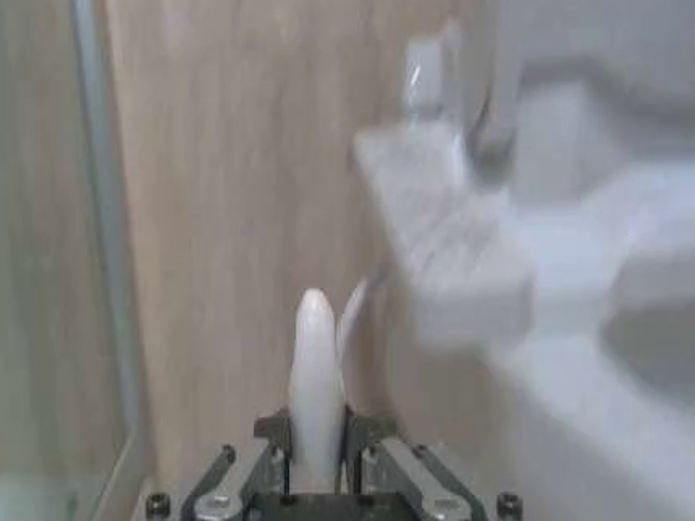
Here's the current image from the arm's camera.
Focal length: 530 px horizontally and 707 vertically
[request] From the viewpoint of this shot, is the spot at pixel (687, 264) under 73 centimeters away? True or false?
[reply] True
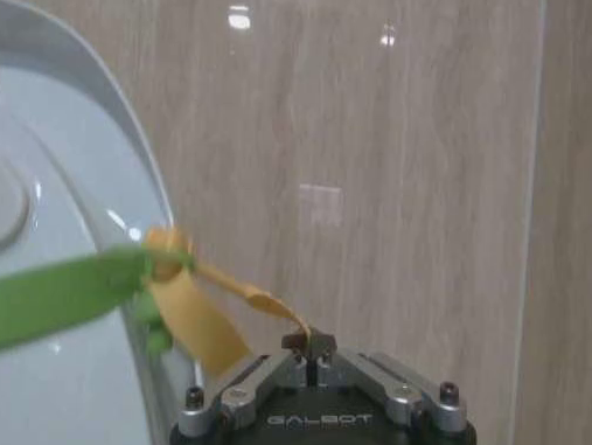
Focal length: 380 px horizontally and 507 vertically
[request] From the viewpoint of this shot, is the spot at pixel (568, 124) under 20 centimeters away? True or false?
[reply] False
